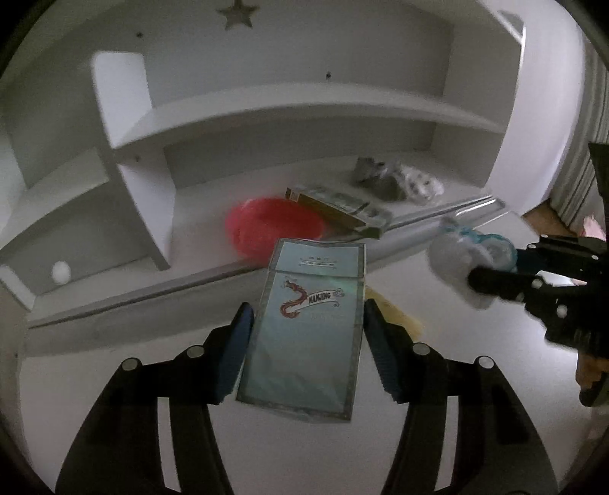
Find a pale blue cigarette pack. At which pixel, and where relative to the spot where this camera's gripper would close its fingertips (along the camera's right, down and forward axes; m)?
(305,328), offset (0.001, 0.003, -0.019)

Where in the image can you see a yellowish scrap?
(400, 316)

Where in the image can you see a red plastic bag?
(274, 229)

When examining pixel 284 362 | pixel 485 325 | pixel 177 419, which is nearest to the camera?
pixel 177 419

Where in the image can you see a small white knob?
(61, 272)

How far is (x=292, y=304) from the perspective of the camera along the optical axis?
0.120 metres

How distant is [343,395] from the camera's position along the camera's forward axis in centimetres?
9.0

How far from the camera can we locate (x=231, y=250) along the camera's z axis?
0.268 meters

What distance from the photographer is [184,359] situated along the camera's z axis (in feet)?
0.237

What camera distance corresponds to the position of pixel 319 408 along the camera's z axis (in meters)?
0.088

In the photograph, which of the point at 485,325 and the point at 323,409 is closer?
the point at 323,409

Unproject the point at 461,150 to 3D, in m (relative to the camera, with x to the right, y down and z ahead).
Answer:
(0.349, -0.221, 0.406)

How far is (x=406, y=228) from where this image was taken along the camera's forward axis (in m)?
0.307

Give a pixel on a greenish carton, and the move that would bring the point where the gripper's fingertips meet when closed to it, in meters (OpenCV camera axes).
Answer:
[339,206], offset (0.047, -0.094, 0.182)

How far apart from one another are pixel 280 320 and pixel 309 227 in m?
0.190

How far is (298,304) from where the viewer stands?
0.393ft

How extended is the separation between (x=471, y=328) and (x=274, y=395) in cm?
23.3

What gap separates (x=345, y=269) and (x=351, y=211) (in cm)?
19.0

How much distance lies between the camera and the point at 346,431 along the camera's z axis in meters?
0.153

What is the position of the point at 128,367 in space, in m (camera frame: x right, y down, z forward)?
(-0.067, 0.044, 0.063)

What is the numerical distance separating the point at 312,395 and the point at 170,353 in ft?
0.588

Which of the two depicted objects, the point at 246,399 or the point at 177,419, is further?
the point at 246,399

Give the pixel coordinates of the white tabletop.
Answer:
[114, 343]
